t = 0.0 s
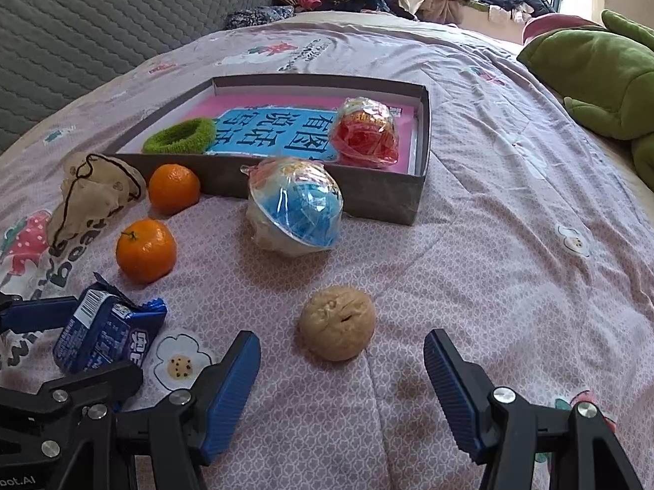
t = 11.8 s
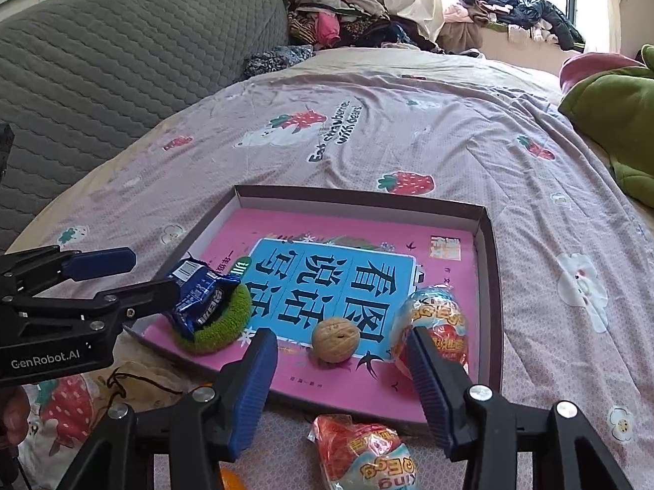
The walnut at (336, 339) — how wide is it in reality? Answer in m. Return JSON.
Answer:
{"estimate_m": 0.033}
